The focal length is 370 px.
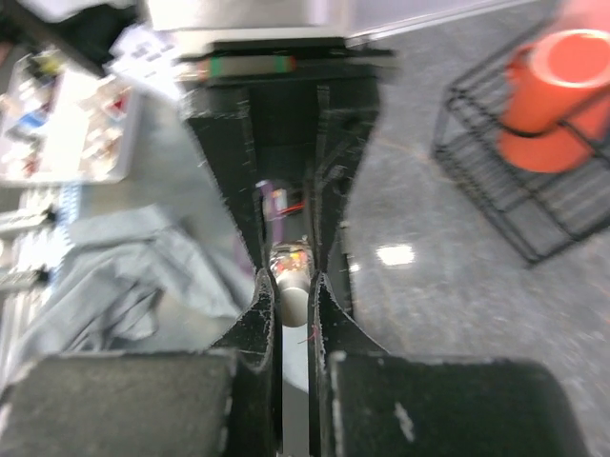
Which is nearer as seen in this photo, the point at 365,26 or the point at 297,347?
the point at 297,347

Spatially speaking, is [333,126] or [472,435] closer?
[472,435]

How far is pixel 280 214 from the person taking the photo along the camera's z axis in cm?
56.5

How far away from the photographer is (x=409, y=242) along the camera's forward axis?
515 millimetres

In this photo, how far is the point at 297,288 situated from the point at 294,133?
65 millimetres

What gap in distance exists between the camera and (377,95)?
0.127 m

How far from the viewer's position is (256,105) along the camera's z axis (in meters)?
0.135

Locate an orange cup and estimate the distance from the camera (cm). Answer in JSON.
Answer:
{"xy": [561, 95], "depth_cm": 27.8}

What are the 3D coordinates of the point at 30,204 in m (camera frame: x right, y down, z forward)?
(-0.509, -0.047, 0.689)

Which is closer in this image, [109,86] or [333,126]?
[333,126]

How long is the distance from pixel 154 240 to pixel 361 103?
1.595ft

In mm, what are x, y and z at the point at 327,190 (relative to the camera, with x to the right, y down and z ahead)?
(10, -16, 158)

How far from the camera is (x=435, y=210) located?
51.8cm

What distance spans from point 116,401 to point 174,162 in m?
0.656

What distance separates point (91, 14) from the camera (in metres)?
0.369

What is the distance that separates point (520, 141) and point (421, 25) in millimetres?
377

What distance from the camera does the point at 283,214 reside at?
564 mm

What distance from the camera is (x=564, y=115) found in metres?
0.273
